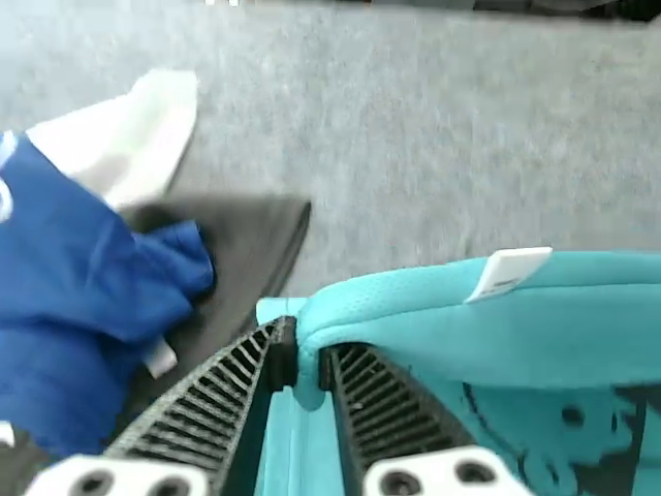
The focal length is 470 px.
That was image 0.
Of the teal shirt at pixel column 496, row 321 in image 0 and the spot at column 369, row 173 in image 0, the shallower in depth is the teal shirt at pixel column 496, row 321 in image 0.
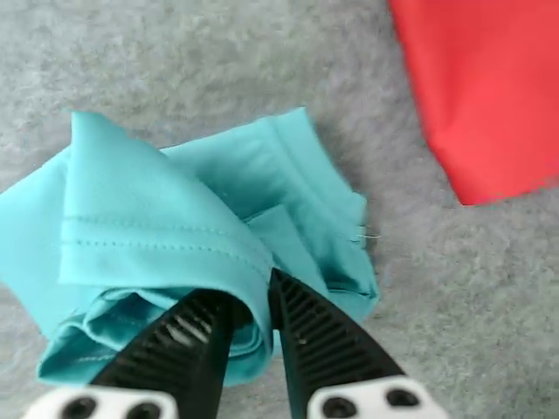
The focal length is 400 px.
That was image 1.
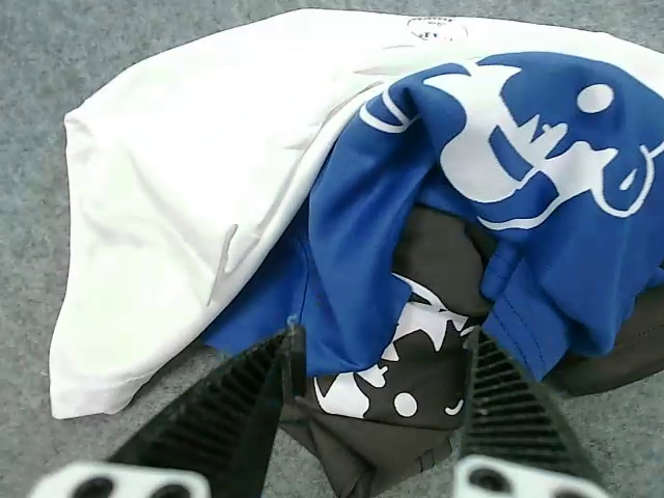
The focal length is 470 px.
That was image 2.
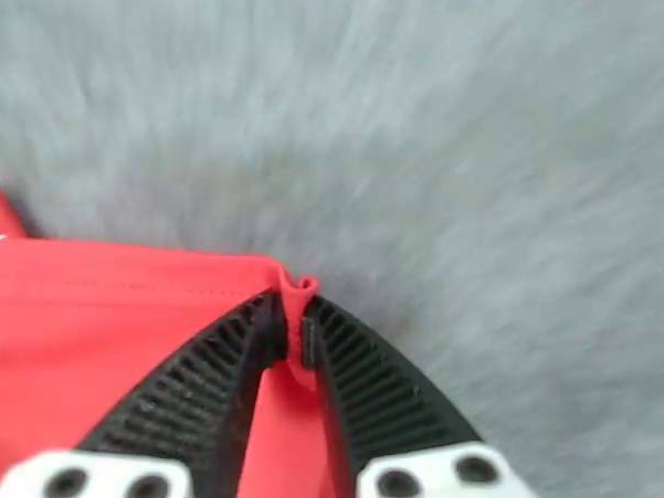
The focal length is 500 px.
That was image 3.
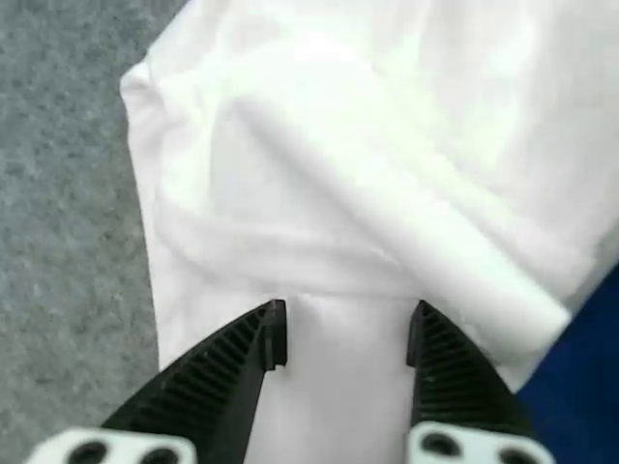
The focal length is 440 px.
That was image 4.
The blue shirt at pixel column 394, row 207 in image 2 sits 188 millimeters from the camera.
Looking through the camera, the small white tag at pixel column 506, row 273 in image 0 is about 117 millimeters away.
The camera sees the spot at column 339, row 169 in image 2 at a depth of 182 millimeters.
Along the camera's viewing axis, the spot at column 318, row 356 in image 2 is 209 millimeters out.
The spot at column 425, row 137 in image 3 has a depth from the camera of 177 millimeters.
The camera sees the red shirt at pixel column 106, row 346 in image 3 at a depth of 172 millimeters.
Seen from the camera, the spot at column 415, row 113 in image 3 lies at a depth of 175 millimeters.
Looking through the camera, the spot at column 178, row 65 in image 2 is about 233 millimeters away.
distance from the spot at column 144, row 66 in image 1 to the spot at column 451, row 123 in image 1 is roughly 151 millimeters
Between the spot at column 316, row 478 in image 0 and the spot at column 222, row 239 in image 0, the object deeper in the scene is the spot at column 222, row 239 in image 0.
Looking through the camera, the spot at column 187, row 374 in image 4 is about 93 millimeters away.
